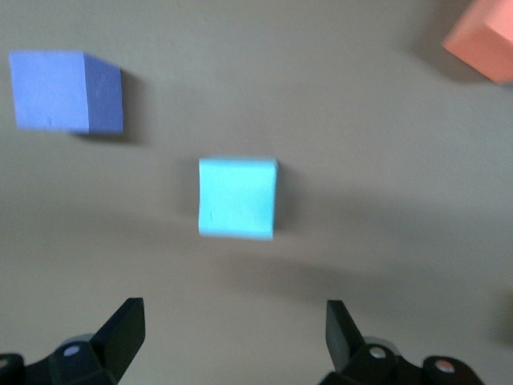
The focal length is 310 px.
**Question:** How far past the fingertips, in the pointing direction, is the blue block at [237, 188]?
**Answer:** It's 9.4 centimetres.

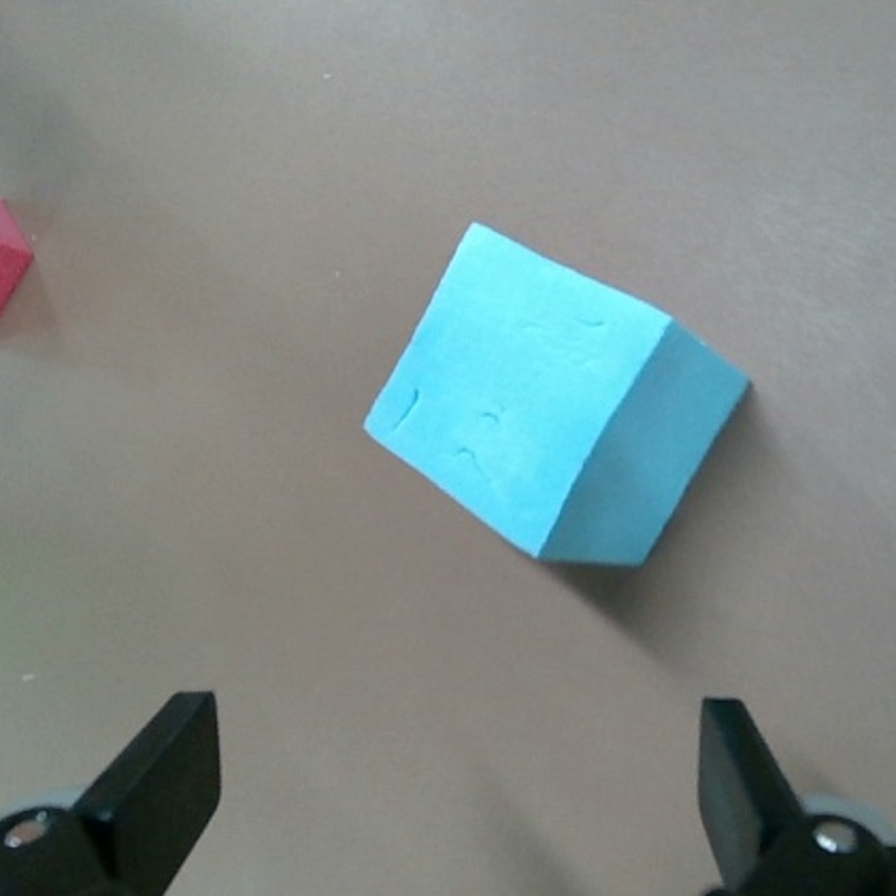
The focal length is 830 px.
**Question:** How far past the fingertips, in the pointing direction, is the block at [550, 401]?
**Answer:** It's 2.9 centimetres.

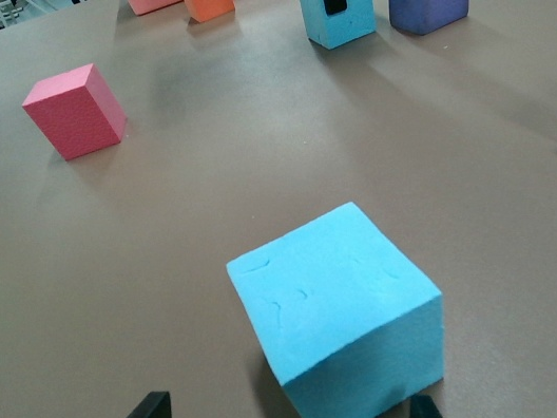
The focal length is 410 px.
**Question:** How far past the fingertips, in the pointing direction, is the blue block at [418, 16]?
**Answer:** It's 28.7 centimetres.

